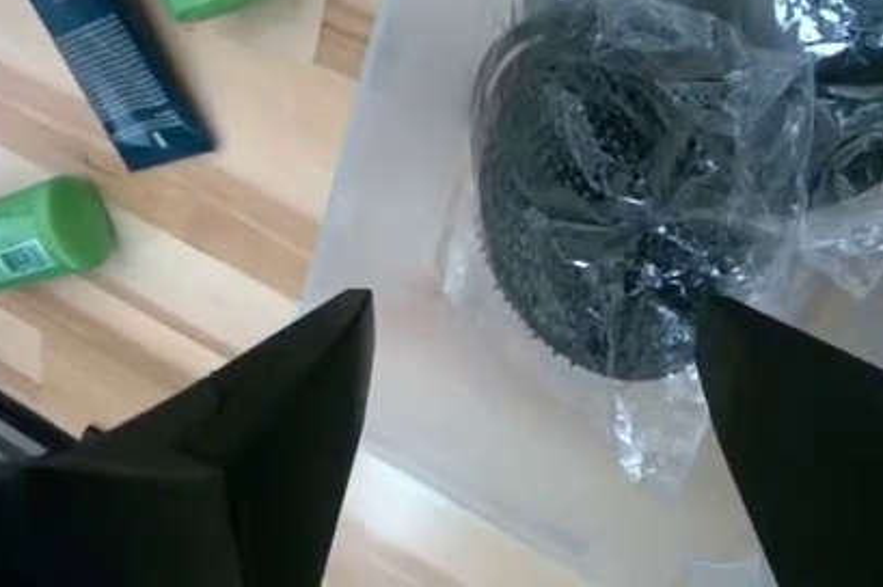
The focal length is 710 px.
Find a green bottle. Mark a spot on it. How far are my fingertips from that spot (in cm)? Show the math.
Where the fingertips would meet: pixel (540, 327), depth: about 10.9 cm
Green bottle: pixel (33, 238), depth: about 26.8 cm
Ahead = object depth - fingertip depth = 26.8 - 10.9 = 15.9 cm
Right of the fingertips: about -17.9 cm
Down from the fingertips: about -0.6 cm
Total distance = sqrt(ahead^2 + right^2 + down^2) = sqrt(15.9^2 + (-17.9)^2 + (-0.6)^2) = 23.9 cm
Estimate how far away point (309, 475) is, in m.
0.08
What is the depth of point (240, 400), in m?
0.07
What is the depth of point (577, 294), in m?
0.15
